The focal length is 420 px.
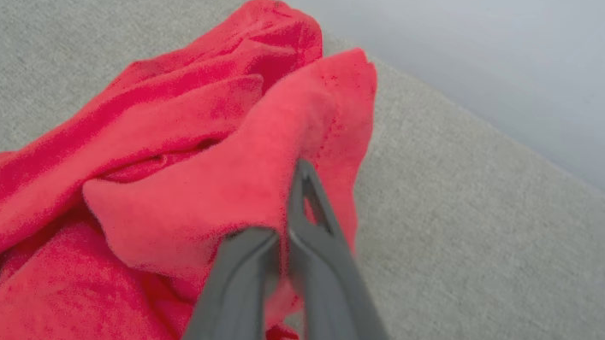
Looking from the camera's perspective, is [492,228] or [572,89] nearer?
[492,228]

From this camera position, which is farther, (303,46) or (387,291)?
(303,46)

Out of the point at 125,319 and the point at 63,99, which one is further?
the point at 63,99

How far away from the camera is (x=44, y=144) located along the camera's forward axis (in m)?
0.188

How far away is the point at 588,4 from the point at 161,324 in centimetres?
35.7

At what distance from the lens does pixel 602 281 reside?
0.245 meters

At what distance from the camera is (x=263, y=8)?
0.279 metres

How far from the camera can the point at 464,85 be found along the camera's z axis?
44.0cm

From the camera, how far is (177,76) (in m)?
0.214

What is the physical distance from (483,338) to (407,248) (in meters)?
0.056

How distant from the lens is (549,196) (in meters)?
0.267

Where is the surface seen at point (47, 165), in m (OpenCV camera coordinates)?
(-0.119, -0.002, 0.189)

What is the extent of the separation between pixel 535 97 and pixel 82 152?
15.41 inches

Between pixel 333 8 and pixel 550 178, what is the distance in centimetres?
28.7

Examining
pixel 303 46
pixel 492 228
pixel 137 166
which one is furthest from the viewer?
pixel 303 46

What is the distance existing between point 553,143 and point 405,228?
11.16 inches

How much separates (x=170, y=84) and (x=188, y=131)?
0.048 meters

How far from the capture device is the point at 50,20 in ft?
0.859

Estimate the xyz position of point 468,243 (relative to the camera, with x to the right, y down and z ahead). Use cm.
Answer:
(9.1, 4.0, 24.0)

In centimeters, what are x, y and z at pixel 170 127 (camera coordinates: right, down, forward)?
(-5.9, -1.9, 18.5)

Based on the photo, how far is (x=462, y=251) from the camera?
237 mm

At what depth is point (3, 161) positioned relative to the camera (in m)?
0.185

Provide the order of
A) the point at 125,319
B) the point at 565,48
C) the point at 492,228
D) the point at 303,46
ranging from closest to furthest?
the point at 125,319 < the point at 492,228 < the point at 303,46 < the point at 565,48
